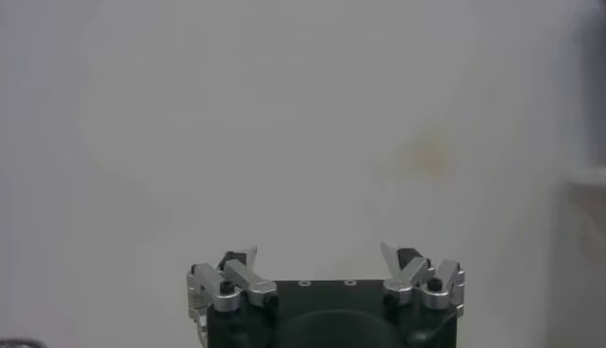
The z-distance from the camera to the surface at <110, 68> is 0.478 m.
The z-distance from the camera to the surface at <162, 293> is 0.479 m.
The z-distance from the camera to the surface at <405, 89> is 0.466 m.
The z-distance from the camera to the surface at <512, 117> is 0.464 m.
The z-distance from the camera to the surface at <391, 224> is 0.470 m.
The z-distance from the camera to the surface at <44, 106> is 0.481 m.
